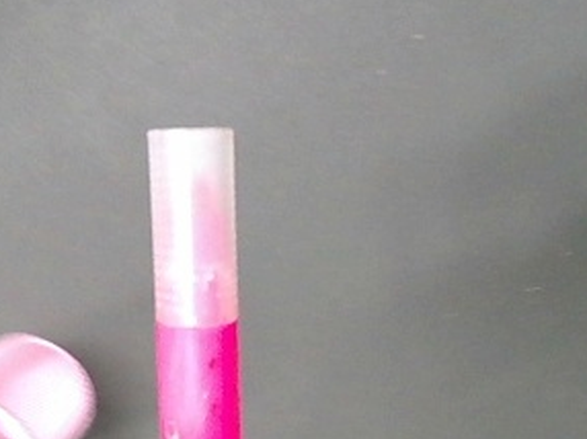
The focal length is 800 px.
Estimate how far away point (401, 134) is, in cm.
45.6
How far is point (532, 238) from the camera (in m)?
0.463
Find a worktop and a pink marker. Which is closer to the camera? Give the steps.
Worktop: at (579, 66), depth ≈ 43.3 cm
Pink marker: at (200, 376), depth ≈ 14.1 cm
Depths: 14.1 < 43.3
Closer to the camera: pink marker
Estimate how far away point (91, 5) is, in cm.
45.9
